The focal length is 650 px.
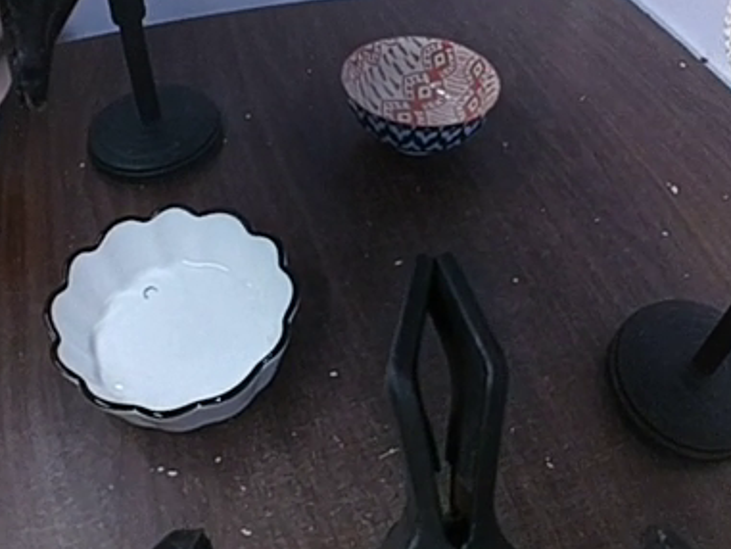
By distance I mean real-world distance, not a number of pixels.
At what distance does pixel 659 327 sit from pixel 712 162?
22.0 centimetres

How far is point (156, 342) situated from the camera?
14.38 inches

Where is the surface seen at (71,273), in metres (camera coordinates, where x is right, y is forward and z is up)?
(-0.170, 0.352, -0.002)

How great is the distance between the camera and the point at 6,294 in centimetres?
39.0

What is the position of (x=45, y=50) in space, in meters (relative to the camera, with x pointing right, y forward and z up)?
(-0.067, 0.118, 0.044)

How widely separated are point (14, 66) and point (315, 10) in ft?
1.85

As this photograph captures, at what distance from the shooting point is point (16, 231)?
42.5 cm

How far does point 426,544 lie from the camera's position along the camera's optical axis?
85 mm

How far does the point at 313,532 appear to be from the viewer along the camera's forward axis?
308 millimetres

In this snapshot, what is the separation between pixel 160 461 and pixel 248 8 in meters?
0.48

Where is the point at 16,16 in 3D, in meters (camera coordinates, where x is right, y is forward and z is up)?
(-0.070, 0.109, 0.049)

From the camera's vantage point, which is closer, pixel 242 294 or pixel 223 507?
pixel 223 507

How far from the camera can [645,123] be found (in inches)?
20.85

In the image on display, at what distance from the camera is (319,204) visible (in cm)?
45.3

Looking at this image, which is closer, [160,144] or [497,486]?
[497,486]

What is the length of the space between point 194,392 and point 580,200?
11.93 inches

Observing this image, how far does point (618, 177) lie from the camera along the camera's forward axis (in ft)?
1.58

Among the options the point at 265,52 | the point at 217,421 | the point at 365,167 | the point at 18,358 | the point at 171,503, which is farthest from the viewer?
the point at 265,52

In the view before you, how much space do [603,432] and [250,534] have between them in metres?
0.20

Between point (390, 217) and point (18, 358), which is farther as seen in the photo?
point (390, 217)

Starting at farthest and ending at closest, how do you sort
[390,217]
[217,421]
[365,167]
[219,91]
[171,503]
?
[219,91]
[365,167]
[390,217]
[217,421]
[171,503]

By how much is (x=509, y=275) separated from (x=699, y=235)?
0.16m

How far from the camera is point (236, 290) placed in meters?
0.38
